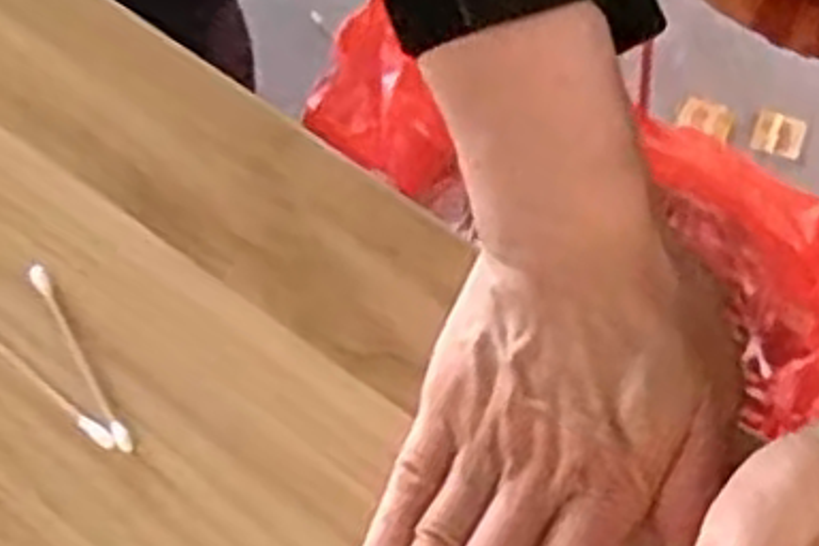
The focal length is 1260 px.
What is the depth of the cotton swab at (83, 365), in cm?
43.3
